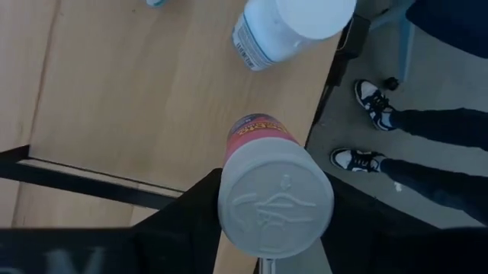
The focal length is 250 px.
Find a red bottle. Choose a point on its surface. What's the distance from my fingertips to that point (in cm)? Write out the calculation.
Where the fingertips would meet: at (268, 182), depth ≈ 11.0 cm
Red bottle: at (263, 163), depth ≈ 7.8 cm
Ahead = object depth - fingertip depth = 7.8 - 11.0 = -3.2 cm
Right of the fingertips ≈ -0.5 cm
Down from the fingertips ≈ -1.2 cm
Total distance = √(ahead² + right² + down²) = √((-3.2)² + (-0.5)² + (-1.2)²) = 3.5 cm
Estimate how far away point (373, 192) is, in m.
1.319
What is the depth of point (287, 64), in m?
0.196
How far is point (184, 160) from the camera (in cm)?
19.3
